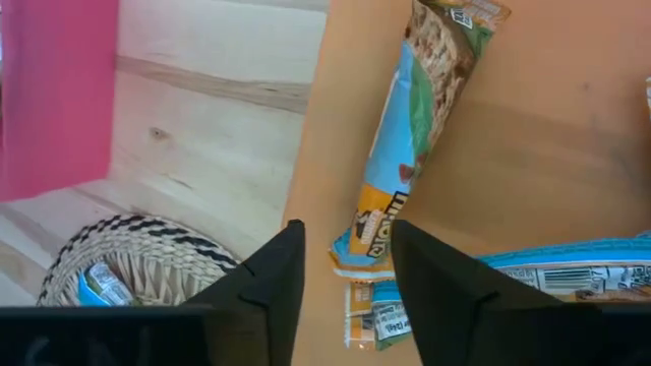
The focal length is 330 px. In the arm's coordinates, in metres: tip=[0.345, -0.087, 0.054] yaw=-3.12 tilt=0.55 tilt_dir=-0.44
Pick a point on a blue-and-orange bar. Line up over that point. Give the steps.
Blue-and-orange bar: pixel (408, 153)
Where the gripper would land: (382, 219)
Error right in the image ≈ 0.009 m
Error up in the image ≈ 0.027 m
Image right, in the arm's axes = (cos(yaw), sin(yaw)) = (cos(-3.12), sin(-3.12)) = (-1.000, -0.022)
Image up, in the arm's axes = (-sin(yaw), cos(yaw)) = (0.022, -1.000)
Move = error right × image right + error up × image up = 0.009 × (-1.000, -0.022) + 0.027 × (0.022, -1.000) = (-0.008, -0.027) m
Target = tip + move = (0.345, -0.087) + (-0.008, -0.027) = (0.337, -0.114) m
Distance to move = √((-0.008)² + (-0.027)²) = 0.028 m
Lined up already (within 0.02 m)? 0.028 ≥ 0.02, so no
